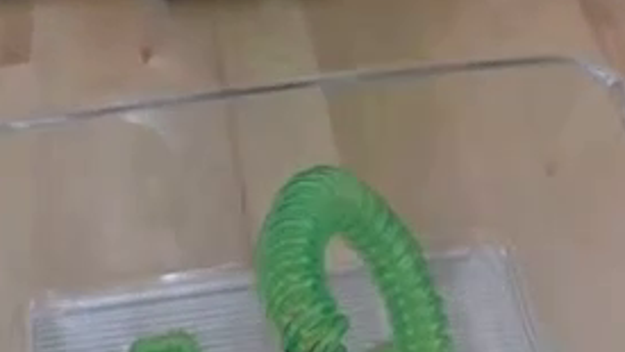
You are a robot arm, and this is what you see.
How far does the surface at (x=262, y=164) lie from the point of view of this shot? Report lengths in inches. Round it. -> 13in
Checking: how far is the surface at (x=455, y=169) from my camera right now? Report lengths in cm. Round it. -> 34cm
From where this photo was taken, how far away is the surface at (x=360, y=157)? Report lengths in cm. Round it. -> 35cm
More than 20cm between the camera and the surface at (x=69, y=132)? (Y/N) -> Y
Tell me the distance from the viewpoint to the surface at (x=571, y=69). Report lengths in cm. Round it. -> 38cm
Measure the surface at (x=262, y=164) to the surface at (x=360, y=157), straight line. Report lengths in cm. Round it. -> 5cm
